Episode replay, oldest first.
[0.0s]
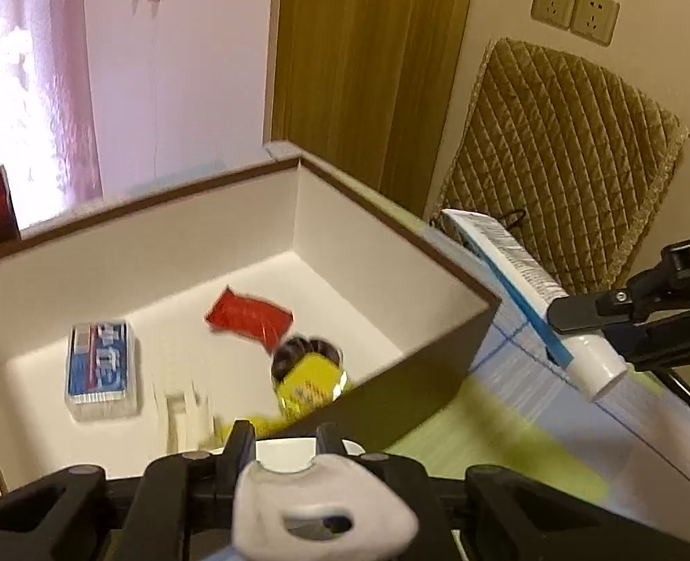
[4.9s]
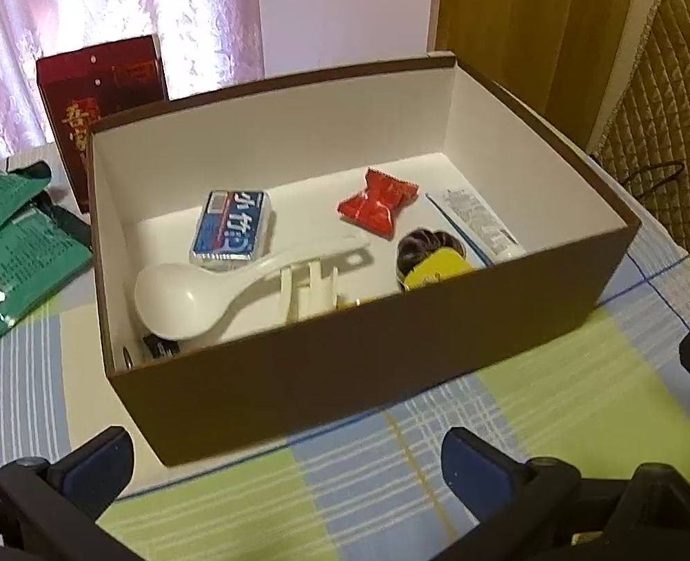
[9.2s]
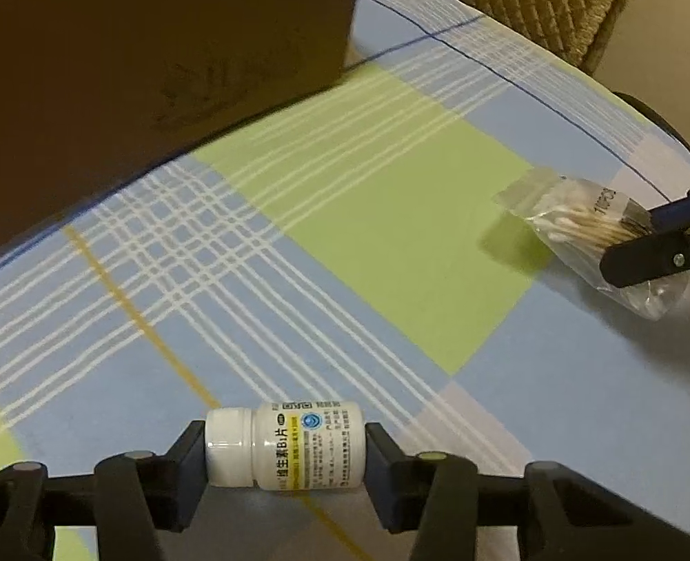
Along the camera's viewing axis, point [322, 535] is 158 mm out.
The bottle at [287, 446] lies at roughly 139 mm from the camera.
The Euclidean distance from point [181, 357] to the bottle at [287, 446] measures 71 mm.
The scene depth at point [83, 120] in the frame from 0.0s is 1276 mm.
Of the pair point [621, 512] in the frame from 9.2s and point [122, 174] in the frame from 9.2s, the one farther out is point [122, 174] in the frame from 9.2s.
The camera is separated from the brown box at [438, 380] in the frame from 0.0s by 368 mm.
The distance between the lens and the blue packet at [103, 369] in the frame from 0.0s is 360 mm.
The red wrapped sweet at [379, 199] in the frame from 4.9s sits 443 mm from the camera.
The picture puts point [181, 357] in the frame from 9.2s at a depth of 189 mm.
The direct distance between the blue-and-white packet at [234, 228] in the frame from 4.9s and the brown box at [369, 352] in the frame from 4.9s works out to 176 mm.
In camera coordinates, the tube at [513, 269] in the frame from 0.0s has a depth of 288 mm.
